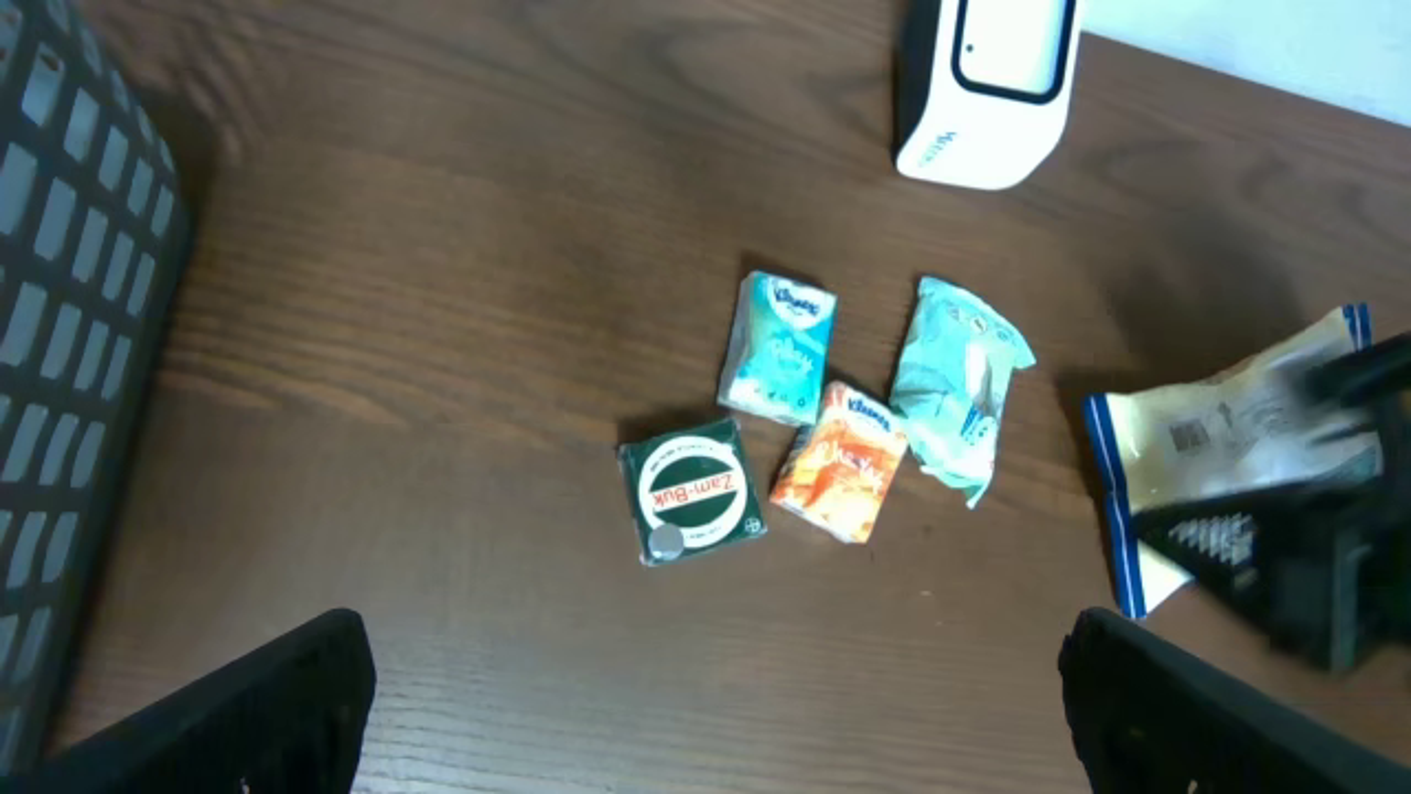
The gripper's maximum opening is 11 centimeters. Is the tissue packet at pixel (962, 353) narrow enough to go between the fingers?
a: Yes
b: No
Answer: a
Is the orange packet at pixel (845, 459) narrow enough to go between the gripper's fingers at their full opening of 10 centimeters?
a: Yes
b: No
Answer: a
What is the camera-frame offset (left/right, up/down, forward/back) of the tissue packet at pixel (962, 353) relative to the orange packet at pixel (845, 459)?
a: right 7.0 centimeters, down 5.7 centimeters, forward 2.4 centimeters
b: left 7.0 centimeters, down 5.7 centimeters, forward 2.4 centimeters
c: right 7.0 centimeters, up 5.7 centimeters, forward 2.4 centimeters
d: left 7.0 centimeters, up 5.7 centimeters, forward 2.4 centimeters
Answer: c
